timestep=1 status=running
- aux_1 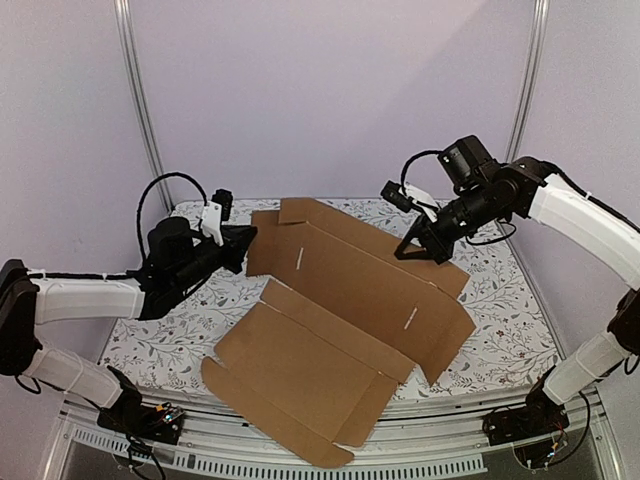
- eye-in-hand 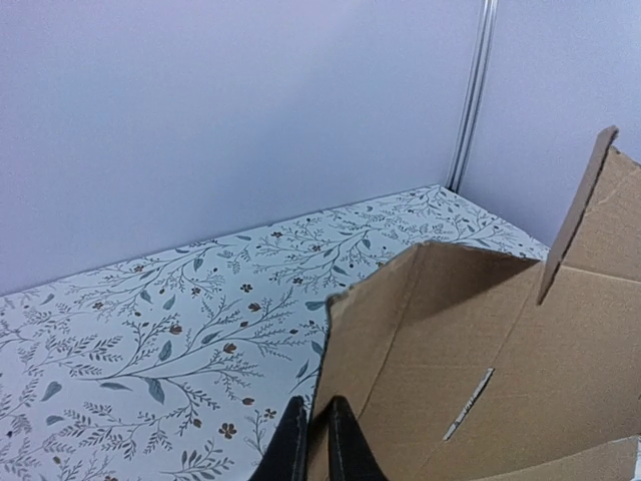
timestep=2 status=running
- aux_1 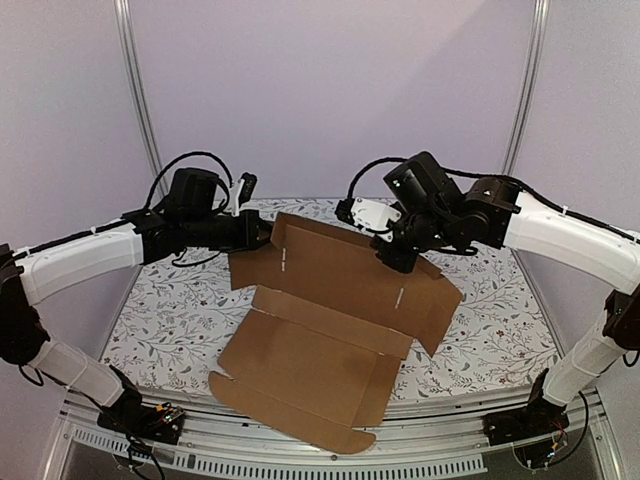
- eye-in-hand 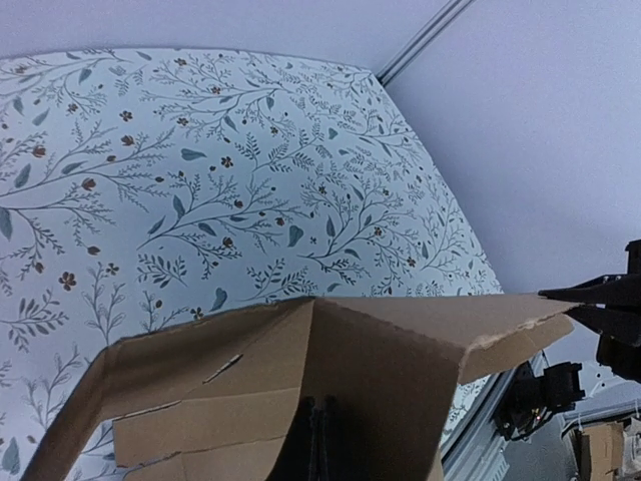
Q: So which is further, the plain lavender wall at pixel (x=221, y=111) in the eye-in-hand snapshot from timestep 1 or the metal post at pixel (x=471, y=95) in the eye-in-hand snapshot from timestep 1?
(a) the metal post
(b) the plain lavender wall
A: a
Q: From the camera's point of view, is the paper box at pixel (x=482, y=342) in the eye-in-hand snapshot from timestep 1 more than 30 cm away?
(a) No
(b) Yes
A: a
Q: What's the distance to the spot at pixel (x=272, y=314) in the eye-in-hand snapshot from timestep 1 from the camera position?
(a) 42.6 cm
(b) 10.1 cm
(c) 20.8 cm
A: a
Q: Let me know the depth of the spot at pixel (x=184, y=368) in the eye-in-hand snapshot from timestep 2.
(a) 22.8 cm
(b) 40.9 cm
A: a
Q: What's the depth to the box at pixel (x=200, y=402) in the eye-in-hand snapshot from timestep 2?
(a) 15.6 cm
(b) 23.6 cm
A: b
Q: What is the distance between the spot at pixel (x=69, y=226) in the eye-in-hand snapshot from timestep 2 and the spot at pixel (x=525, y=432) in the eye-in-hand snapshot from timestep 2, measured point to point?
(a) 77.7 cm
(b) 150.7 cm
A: a
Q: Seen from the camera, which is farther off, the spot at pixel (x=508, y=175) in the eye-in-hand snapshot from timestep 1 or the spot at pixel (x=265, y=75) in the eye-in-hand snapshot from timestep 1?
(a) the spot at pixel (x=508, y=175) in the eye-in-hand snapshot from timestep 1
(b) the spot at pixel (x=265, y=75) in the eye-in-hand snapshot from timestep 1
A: a
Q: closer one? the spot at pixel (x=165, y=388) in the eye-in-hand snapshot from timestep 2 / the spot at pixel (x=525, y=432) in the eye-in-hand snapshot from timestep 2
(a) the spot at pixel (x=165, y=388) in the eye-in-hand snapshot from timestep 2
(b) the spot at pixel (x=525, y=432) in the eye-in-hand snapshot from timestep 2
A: a
